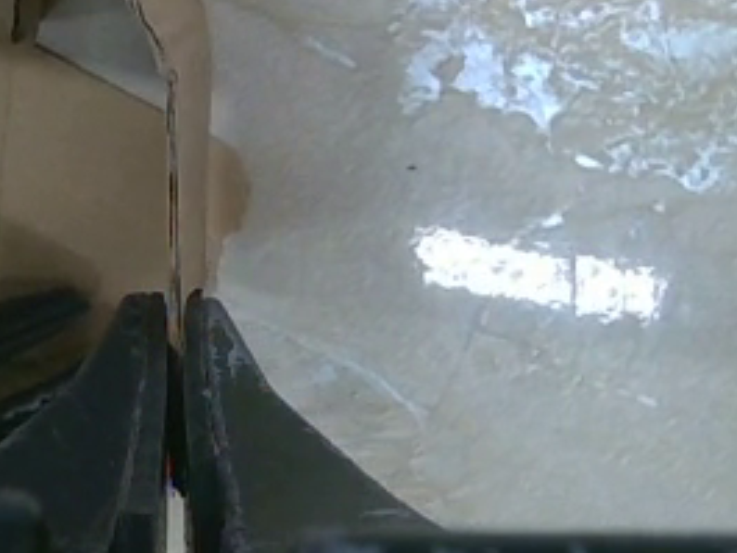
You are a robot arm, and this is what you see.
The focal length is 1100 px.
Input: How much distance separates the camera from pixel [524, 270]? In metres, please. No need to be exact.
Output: 0.22 m
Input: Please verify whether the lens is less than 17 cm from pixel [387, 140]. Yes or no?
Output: no
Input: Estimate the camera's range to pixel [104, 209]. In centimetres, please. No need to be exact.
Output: 21 cm
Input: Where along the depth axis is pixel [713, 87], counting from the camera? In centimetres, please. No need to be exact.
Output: 21 cm
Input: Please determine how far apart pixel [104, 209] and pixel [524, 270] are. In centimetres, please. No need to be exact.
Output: 8 cm
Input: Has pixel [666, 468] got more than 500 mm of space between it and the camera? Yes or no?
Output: no
